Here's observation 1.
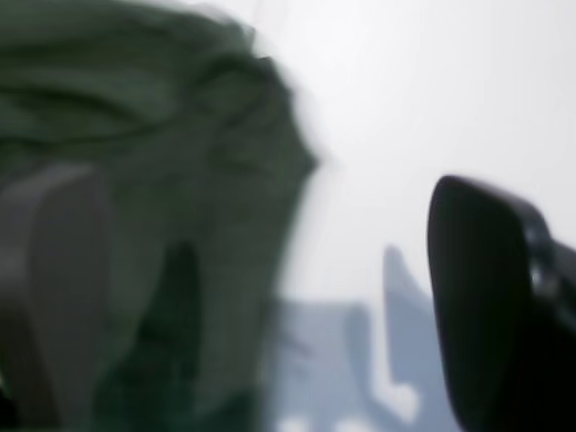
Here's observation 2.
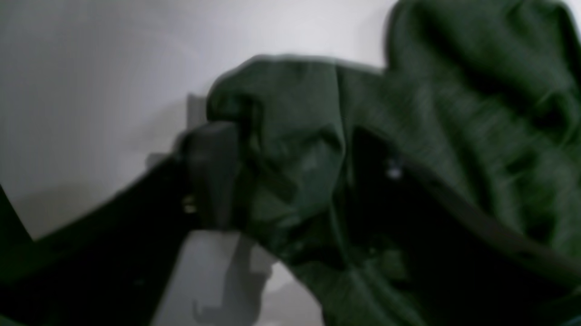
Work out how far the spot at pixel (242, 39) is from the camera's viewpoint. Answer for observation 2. 6.6 in
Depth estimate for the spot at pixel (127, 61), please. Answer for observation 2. 6.8 in
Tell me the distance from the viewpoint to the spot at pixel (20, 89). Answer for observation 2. 7.0 in
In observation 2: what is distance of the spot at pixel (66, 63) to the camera 6.9 in
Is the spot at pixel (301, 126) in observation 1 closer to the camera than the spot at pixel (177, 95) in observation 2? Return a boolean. false
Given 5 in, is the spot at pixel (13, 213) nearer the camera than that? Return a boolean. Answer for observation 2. false
